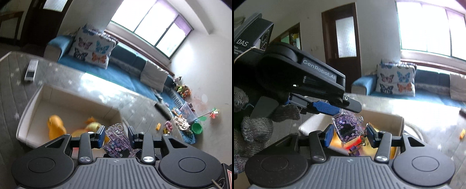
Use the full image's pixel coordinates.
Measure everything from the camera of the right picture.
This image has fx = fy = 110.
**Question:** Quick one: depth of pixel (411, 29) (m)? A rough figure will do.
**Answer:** 1.84 meters.

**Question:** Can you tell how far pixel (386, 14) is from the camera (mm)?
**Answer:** 1434 millimeters.

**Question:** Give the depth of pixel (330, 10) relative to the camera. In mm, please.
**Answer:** 1810 millimeters.

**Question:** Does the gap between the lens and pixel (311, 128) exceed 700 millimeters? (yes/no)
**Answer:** No.

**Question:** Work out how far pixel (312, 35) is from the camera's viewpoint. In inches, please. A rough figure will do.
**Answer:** 88 inches.

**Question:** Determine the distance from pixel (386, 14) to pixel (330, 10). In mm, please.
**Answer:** 1299 millimeters.

